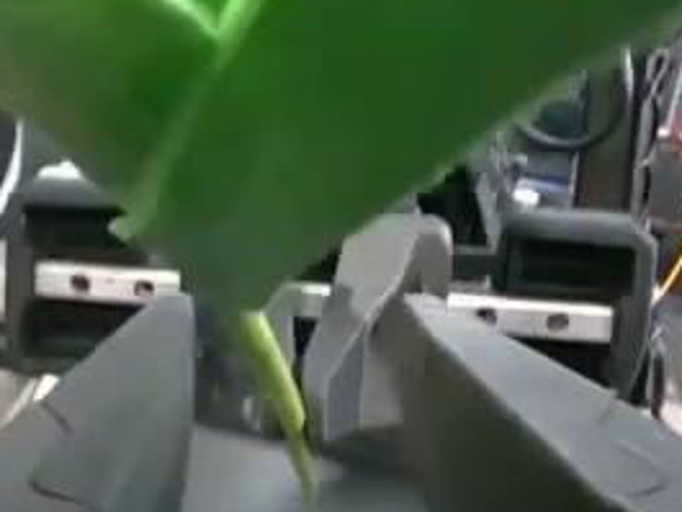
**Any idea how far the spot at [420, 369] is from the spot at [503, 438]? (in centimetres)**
2.2

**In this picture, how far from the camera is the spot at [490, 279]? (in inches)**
10.6

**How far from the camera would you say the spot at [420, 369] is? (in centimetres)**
10.0

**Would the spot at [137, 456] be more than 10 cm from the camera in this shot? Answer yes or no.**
no

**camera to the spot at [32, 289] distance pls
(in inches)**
10.1

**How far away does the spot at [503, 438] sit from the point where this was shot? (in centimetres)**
7.9

